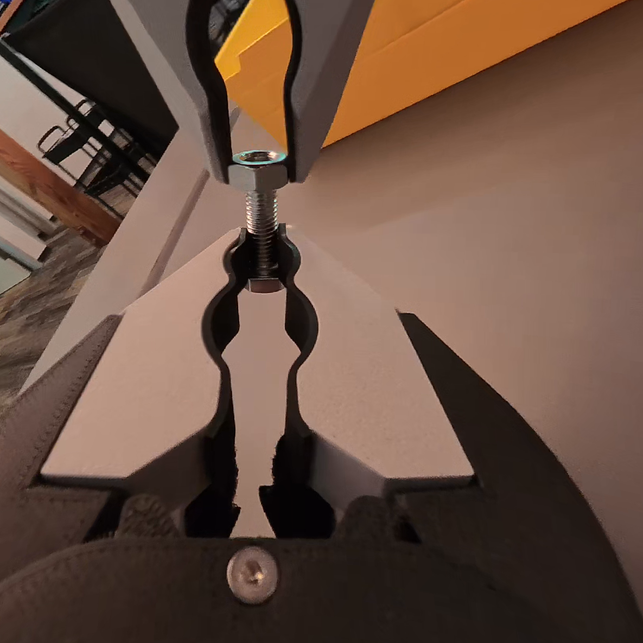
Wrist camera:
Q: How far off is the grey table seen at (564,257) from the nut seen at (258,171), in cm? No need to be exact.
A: Just about 14 cm.
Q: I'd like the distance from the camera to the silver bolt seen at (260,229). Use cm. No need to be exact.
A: It's about 13 cm away.
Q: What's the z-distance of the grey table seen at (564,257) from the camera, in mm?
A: 191 mm.
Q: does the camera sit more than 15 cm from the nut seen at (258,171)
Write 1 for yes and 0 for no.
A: 0
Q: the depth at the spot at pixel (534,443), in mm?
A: Depth: 76 mm.
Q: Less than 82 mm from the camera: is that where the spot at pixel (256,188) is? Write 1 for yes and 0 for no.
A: 0
